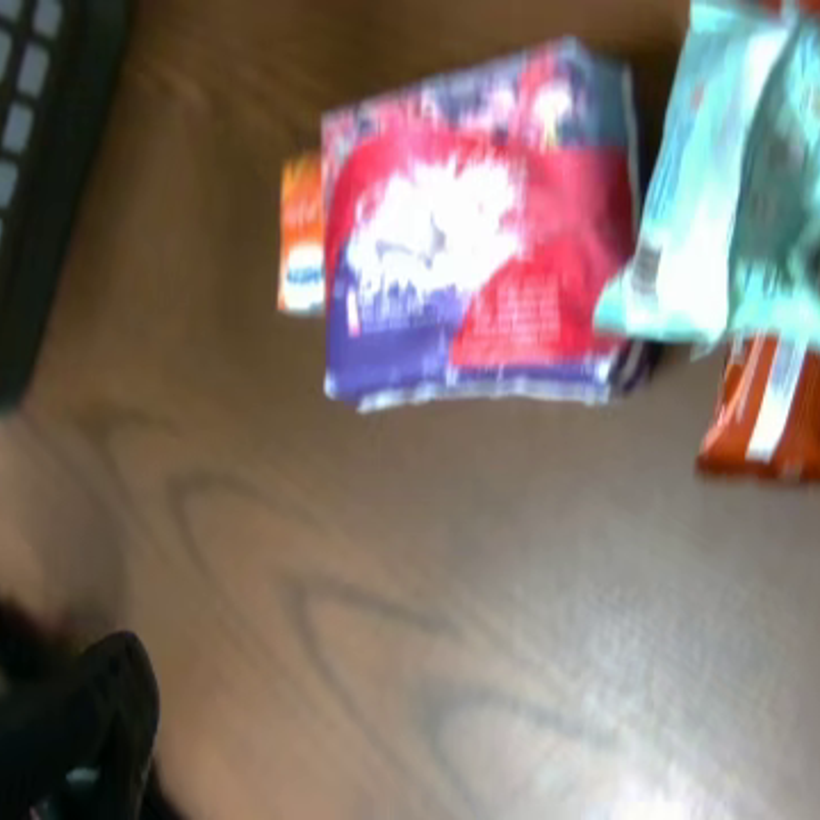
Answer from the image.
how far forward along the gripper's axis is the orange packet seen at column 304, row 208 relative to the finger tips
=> About 0.28 m, forward only.
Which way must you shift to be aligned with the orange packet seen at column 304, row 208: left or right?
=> Looks like left.
